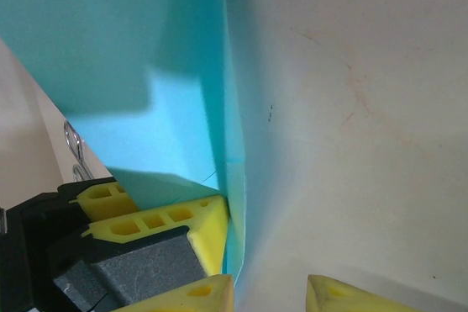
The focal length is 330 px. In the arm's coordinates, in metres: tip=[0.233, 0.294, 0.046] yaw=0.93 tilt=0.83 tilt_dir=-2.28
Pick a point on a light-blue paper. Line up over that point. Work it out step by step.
Light-blue paper: at (126, 48)
Going straight down, the gripper lands at: (346, 239)
Gap right in the picture: about -0.072 m
Gap up in the picture: about 0.061 m
Picture right, in the arm's axes = (cos(yaw), sin(yaw)) = (cos(0.93), sin(0.93)) = (0.598, 0.802)
Picture up, in the arm's axes = (-sin(yaw), cos(yaw)) = (-0.802, 0.598)
Move = gap right * picture right + gap up * picture up = -0.072 * (0.598, 0.802) + 0.061 * (-0.802, 0.598) = (-0.092, -0.021) m
Target = tip + move = (0.233, 0.294) + (-0.092, -0.021) = (0.141, 0.273) m
Distance to move = sqrt((-0.092)^2 + (-0.021)^2) = 0.094 m
Lined up before moving (within 0.02 m)? 0.094 >= 0.02, so no
